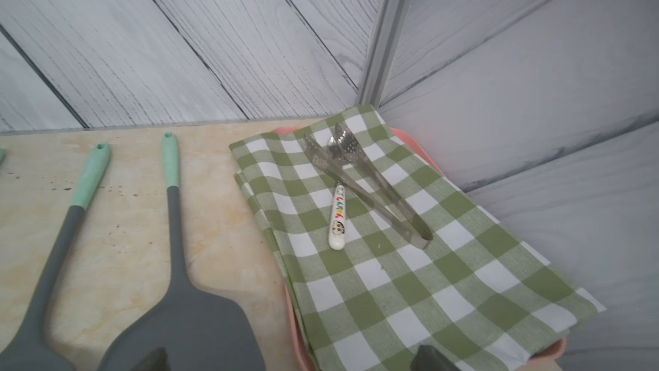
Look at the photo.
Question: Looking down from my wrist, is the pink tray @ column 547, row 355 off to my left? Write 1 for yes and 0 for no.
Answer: 0

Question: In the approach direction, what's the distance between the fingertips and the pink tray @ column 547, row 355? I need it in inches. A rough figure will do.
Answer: Around 2 inches forward.

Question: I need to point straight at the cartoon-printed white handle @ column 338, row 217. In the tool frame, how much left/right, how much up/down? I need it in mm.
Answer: It's 39 millimeters right and 28 millimeters down in the gripper's frame.

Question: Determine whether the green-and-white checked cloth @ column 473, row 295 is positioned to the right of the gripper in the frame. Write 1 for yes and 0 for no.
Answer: 1

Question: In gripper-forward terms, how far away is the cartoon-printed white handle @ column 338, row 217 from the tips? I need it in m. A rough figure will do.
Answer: 0.15 meters in the pointing direction.

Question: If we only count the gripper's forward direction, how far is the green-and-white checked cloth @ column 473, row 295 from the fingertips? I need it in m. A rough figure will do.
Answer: I'd say 0.09 meters.

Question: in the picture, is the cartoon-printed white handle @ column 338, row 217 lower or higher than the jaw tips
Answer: In the picture, the cartoon-printed white handle @ column 338, row 217 appears higher than the jaw tips.

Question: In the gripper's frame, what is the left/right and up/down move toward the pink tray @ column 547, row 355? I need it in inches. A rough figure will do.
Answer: Aligning the claw with the pink tray @ column 547, row 355 in the gripper frame takes 7 inches right and 3 inches down.

